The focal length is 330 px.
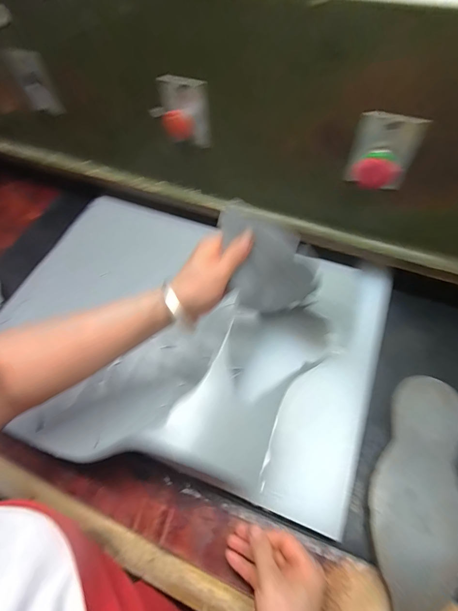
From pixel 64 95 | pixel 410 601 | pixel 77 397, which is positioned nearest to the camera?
pixel 410 601

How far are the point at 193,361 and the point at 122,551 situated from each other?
237 mm

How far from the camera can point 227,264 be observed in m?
0.352

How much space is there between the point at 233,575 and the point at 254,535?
0.278 ft

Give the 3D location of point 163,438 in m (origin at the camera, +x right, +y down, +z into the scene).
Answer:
(-0.068, 0.138, 0.338)

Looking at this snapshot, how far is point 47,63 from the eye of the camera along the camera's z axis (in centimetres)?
50.5

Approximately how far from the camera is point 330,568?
381mm

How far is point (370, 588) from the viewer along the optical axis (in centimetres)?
36.7

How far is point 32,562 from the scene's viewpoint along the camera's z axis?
216mm

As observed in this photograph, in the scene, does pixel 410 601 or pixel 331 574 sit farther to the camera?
pixel 331 574

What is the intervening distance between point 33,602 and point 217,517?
0.809 feet

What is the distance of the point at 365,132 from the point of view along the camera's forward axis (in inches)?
15.17

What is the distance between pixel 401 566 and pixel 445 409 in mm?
189

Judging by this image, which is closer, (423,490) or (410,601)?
(410,601)

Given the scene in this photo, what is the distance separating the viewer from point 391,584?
1.146 ft

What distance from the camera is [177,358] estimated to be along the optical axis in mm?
487

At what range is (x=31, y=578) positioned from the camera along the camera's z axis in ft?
0.689

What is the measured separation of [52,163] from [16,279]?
24.6cm

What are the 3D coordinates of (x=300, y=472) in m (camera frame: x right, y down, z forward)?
(0.089, 0.208, 0.407)

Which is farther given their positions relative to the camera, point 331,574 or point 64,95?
point 64,95

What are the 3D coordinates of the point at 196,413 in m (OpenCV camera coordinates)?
(-0.035, 0.118, 0.355)

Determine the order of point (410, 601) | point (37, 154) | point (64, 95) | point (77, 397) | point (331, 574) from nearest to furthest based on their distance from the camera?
point (410, 601) < point (331, 574) < point (77, 397) < point (64, 95) < point (37, 154)

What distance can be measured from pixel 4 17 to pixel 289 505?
75.9 cm
